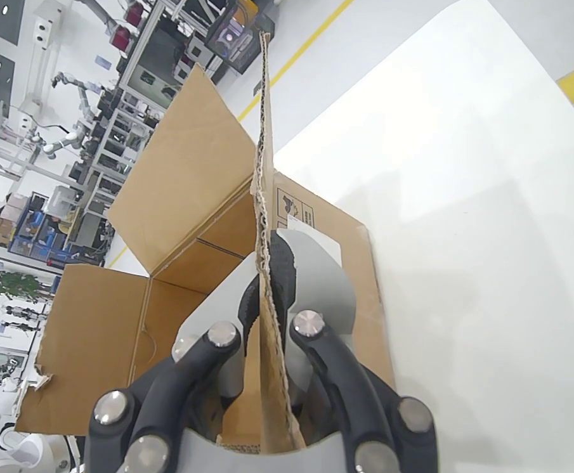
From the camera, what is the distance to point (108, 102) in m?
3.902

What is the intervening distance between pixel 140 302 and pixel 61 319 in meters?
0.089

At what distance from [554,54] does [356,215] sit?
0.963m

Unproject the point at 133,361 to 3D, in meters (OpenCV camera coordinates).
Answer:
(-0.187, 0.150, 0.343)

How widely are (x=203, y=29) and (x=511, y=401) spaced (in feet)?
11.311

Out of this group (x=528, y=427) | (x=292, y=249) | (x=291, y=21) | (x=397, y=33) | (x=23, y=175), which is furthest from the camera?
(x=23, y=175)

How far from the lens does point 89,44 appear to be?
13.989ft

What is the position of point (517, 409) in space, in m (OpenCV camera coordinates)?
(0.159, 0.119, 0.202)

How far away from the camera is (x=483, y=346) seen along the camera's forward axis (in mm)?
235

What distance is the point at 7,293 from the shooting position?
13.886 feet

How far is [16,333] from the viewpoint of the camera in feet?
14.811

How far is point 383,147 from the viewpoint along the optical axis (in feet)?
1.277

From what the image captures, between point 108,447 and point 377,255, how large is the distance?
314mm

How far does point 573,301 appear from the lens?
0.670ft

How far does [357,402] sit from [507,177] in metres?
0.283

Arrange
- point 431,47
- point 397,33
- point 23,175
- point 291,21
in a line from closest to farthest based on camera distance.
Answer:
point 431,47
point 397,33
point 291,21
point 23,175

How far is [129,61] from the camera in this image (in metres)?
3.015

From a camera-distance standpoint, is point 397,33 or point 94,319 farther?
point 397,33

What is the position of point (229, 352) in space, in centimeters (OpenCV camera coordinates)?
(-1.6, 3.1, 8.0)

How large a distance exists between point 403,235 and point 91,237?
16.782 ft

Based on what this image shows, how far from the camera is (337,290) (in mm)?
101

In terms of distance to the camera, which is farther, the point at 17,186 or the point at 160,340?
the point at 17,186

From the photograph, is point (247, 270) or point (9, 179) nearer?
point (247, 270)
